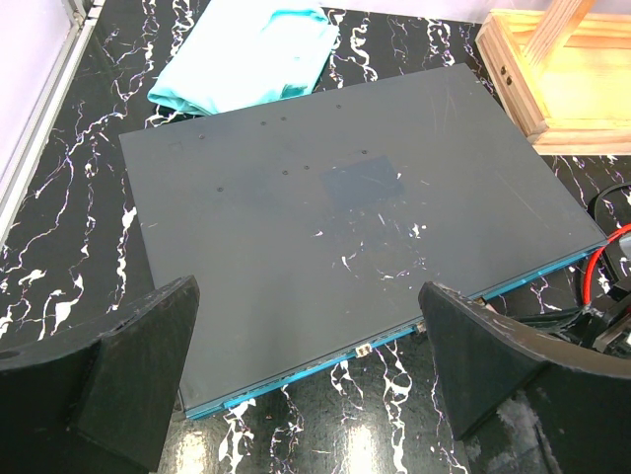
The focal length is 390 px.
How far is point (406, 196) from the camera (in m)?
0.397
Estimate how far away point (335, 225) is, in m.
0.371
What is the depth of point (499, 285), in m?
0.360
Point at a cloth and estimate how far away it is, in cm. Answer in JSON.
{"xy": [250, 51], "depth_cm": 50.4}
